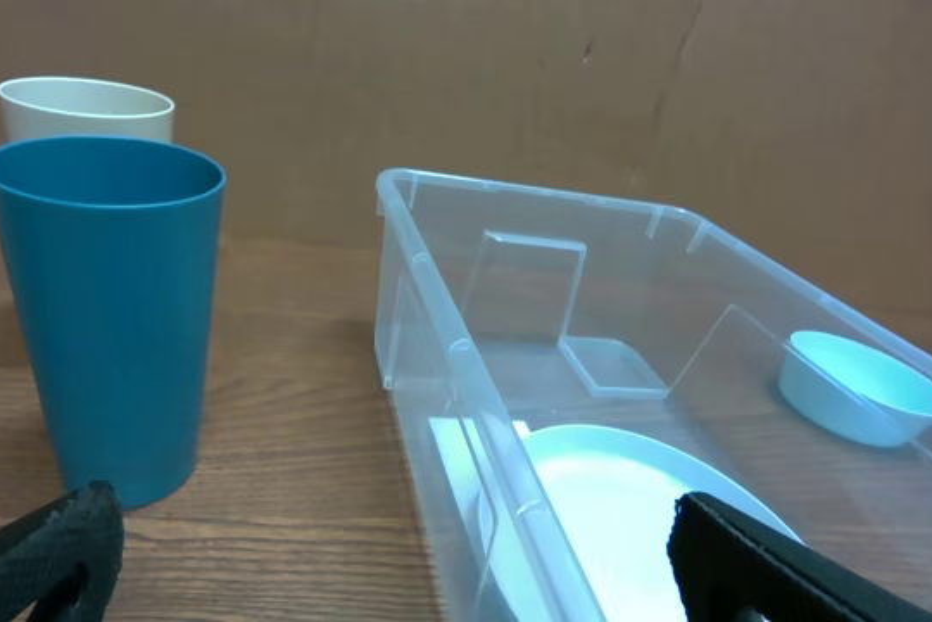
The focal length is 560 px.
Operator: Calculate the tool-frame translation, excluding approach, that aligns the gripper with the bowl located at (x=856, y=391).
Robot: Right 0.256 m, then down 0.104 m
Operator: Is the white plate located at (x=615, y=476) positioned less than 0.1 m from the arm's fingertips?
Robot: No
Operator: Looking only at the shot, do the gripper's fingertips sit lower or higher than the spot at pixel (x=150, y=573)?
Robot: Higher
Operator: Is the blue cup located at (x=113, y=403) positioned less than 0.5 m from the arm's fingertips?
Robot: Yes
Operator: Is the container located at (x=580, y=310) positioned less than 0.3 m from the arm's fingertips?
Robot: No
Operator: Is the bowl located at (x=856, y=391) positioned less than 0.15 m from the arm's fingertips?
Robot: No
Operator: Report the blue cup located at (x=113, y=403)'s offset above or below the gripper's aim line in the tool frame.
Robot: Down 0.070 m
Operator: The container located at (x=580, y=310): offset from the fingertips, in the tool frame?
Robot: Right 0.158 m, then down 0.144 m, then forward 0.377 m
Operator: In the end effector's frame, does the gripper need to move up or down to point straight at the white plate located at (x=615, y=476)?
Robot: Down
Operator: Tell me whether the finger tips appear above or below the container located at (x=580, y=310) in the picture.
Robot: Below
